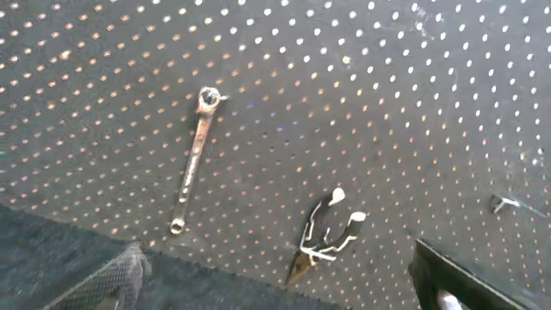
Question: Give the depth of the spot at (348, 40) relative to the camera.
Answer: roughly 27.4cm

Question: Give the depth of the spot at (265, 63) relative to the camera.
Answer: roughly 28.3cm

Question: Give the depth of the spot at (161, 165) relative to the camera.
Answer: roughly 32.9cm

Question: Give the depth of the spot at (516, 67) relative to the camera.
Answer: roughly 28.0cm

